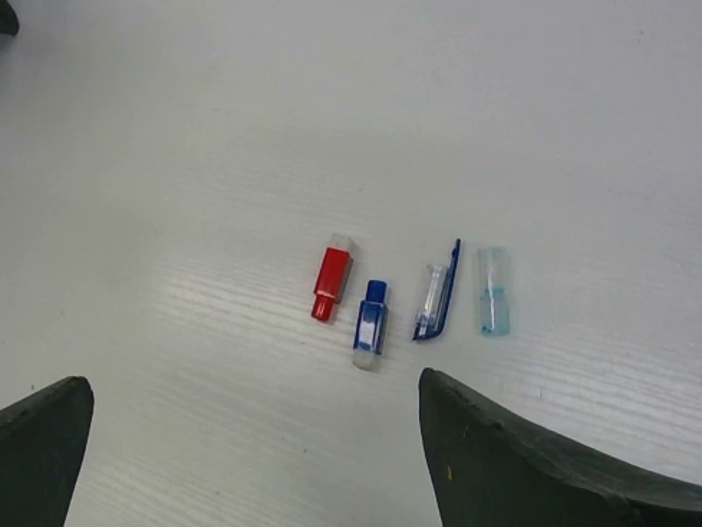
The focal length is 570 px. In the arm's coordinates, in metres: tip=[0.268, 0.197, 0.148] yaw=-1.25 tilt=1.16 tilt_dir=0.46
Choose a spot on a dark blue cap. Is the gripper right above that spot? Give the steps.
Dark blue cap: pixel (376, 289)
Going straight down, the gripper lands at: (345, 420)
Gap right in the picture ≈ 0.019 m
Gap up in the picture ≈ 0.058 m
Picture right, in the arm's axes = (cos(yaw), sin(yaw)) = (cos(-1.25), sin(-1.25)) = (0.315, -0.949)
Picture up, in the arm's axes = (-sin(yaw), cos(yaw)) = (0.949, 0.315)
Move = gap right · picture right + gap up · picture up = 0.019 · (0.315, -0.949) + 0.058 · (0.949, 0.315) = (0.061, 0.000) m
New position = tip + move = (0.268, 0.197) + (0.061, 0.000) = (0.329, 0.197) m
Distance to move = √(0.061² + 0.000²) = 0.061 m
Lined up (within 0.02 m)? 0.061 ≥ 0.02, so no
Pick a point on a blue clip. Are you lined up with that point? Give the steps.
Blue clip: pixel (437, 296)
Going straight down, the gripper lands at: (345, 420)
Gap right in the picture ≈ 0.045 m
Gap up in the picture ≈ 0.053 m
Picture right, in the arm's axes = (cos(yaw), sin(yaw)) = (cos(-1.25), sin(-1.25)) = (0.315, -0.949)
Picture up, in the arm's axes = (-sin(yaw), cos(yaw)) = (0.949, 0.315)
Move = gap right · picture right + gap up · picture up = 0.045 · (0.315, -0.949) + 0.053 · (0.949, 0.315) = (0.064, -0.026) m
New position = tip + move = (0.268, 0.197) + (0.064, -0.026) = (0.332, 0.171) m
Distance to move = √(0.064² + (-0.026)²) = 0.069 m
Lined up (within 0.02 m)? 0.069 ≥ 0.02, so no
